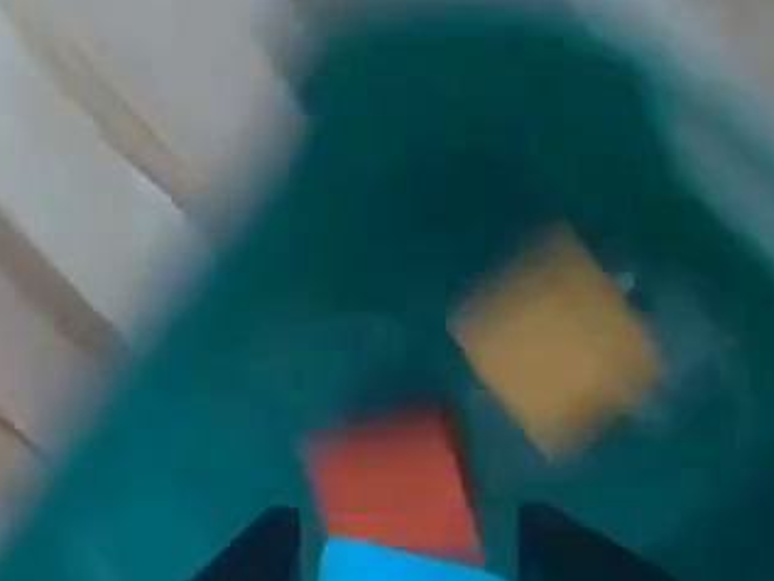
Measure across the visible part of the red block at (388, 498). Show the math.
Actual span ≈ 3.3 cm
Opposite edges: (320, 513), (466, 482)
Span in the image = √((466 - 320)² + (513 - 482)²) = 149 px
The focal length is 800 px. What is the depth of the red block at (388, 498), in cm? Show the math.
Depth = focal length · actual span / span in the image = 800 · 3.3 / 149 = 17.7 cm
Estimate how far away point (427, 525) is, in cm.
17.5
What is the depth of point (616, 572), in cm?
8.2
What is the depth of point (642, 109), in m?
0.167
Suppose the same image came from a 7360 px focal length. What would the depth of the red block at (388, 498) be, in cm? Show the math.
Depth = focal length · actual span / span in the image = 7360 · 3.3 / 149 = 163.0 cm
